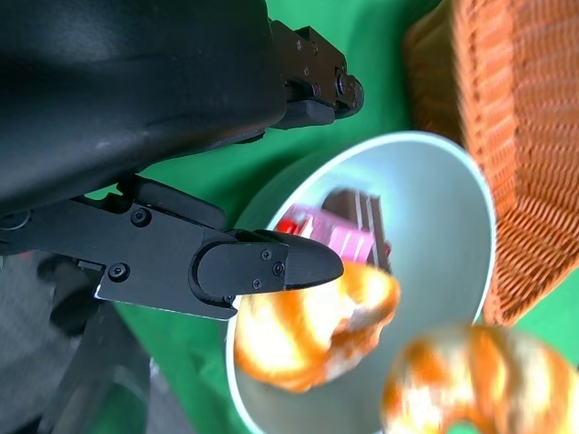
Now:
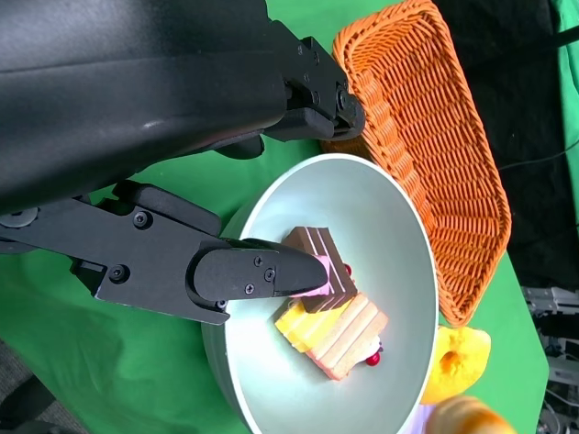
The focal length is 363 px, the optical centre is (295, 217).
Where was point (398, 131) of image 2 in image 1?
[511, 87]
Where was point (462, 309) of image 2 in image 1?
[505, 314]
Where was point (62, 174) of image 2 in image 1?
on the gripper
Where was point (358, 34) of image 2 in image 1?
out of view
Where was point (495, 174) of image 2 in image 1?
out of view
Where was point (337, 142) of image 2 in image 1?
[426, 97]
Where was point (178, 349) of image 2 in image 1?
hidden
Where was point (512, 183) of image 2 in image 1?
out of view
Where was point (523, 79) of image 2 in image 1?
out of view
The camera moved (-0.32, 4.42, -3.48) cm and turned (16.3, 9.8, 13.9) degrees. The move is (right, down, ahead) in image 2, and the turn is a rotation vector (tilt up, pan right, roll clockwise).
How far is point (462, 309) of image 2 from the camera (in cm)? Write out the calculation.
In image 1: (505, 314)
Lens distortion: small
Without the rotation = (505, 314) rotated by (-16.3, -9.8, -13.9) degrees = (474, 372)
Parallax in y = 372 - 309 = 63 px
Pixels from centre = 372 - 217 = 155 px
Depth = (focal length * move down - pixels from centre * move ahead) / parallax = (363 * 4.42 - 155 * (-3.48)) / 63 = (1604.46 - (-539.4)) / 63 = 2143.86 / 63 = 34.0 cm
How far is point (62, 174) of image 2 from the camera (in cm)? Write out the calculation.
In image 1: it moves with the camera, so can't triangulate
Depth by eye ~ 6.5 cm
